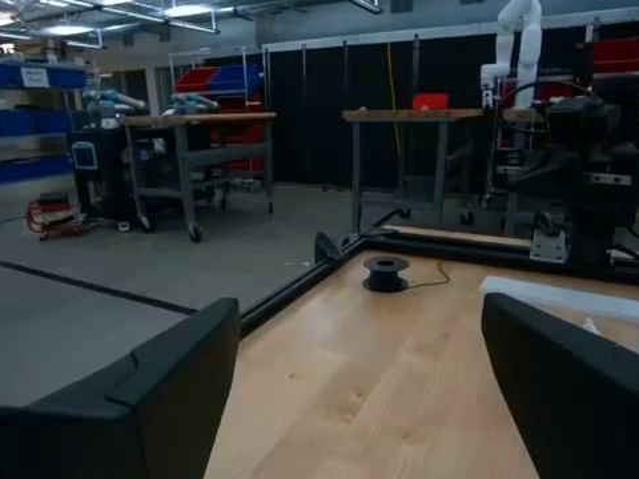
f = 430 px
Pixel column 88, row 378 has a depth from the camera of 0.06 m.
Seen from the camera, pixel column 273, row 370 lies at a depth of 0.44 m.
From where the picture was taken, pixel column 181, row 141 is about 3.32 m away.
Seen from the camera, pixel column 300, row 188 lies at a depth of 5.10 m.
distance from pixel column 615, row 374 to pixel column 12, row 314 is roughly 2.72 m
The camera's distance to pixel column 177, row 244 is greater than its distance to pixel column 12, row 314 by 1.04 m.
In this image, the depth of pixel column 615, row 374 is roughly 0.07 m.
